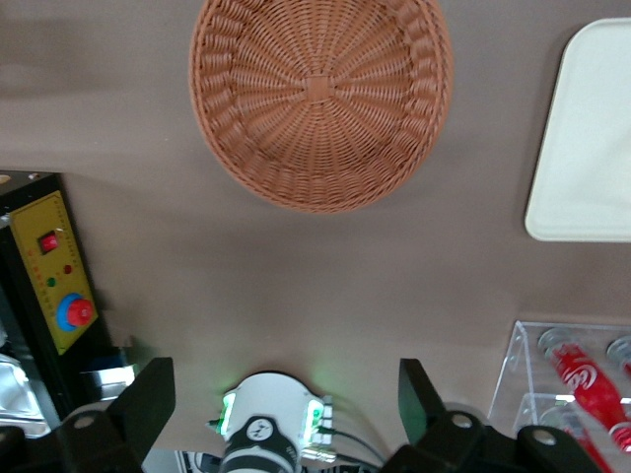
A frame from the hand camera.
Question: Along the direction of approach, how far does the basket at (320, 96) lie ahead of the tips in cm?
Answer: Around 33.5 centimeters

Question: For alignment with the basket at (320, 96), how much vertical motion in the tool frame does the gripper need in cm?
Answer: 17.7 centimeters up

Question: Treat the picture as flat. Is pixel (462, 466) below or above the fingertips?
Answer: Below

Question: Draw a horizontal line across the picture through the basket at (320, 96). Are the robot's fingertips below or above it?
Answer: Below

